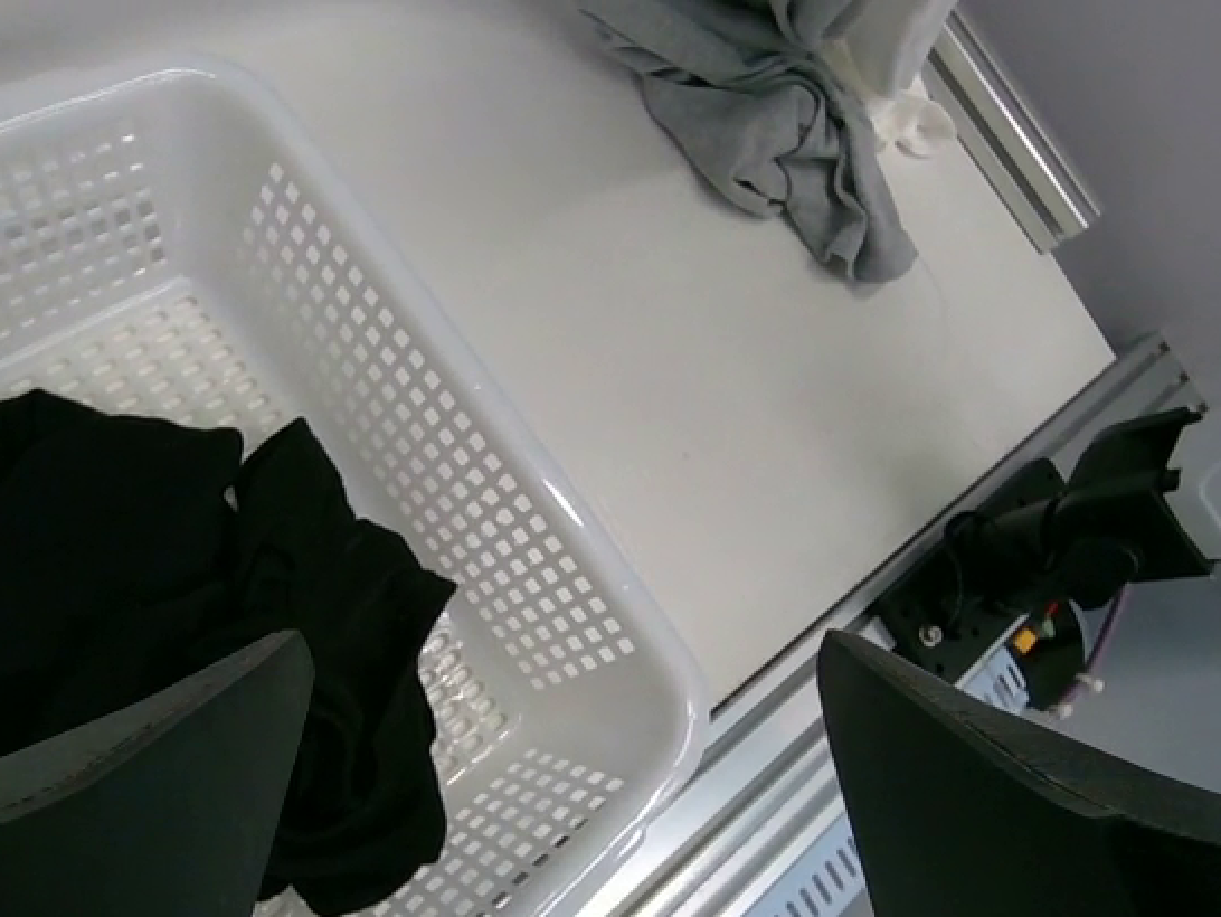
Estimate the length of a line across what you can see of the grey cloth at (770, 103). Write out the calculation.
Actual size ≈ 9.8 cm
Edge pixels: (701, 173), (815, 60)
Apparent size = √((815 − 701)² + (173 − 60)²) = 161 px
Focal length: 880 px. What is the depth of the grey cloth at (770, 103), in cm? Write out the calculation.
Depth = focal length × actual size / apparent size = 880 × 9.8 / 161 = 53.6 cm
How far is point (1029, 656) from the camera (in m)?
0.578
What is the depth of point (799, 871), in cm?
47.2
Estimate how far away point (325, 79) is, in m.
0.471
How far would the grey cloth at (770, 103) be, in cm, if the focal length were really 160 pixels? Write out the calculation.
Depth = focal length × actual size / apparent size = 160 × 9.8 / 161 = 9.7 cm
